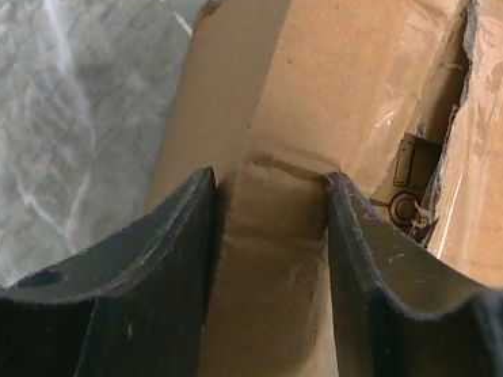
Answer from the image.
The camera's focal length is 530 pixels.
- how far is the box at x=330, y=60 away from the gripper tips
Answer in inches.
- ~1.5 in
